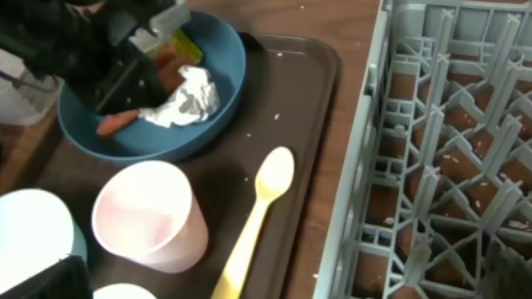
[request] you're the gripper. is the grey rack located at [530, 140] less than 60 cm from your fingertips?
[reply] yes
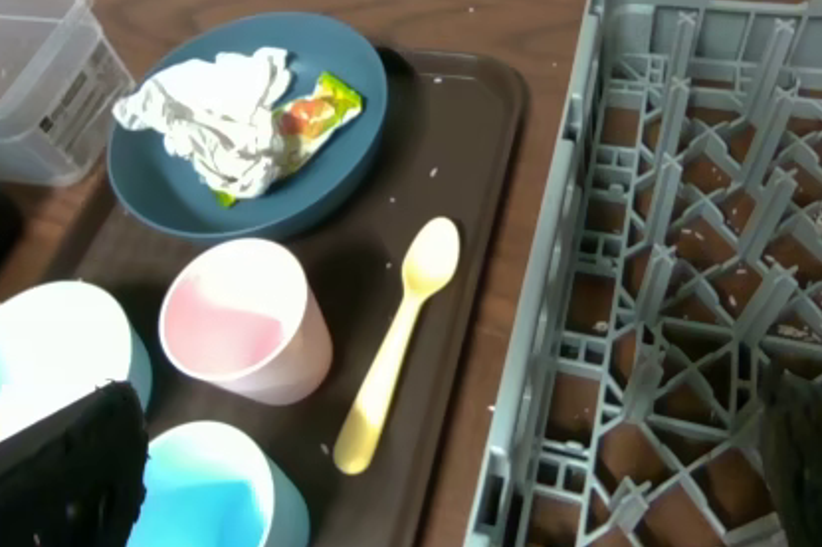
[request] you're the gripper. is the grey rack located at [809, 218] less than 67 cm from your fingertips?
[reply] yes
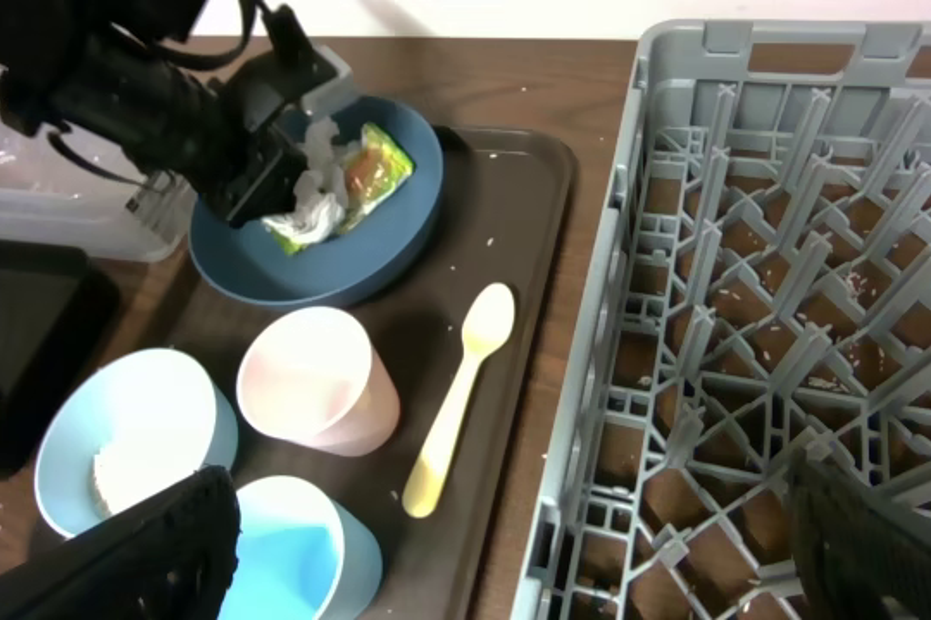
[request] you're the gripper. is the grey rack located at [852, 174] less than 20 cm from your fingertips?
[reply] no
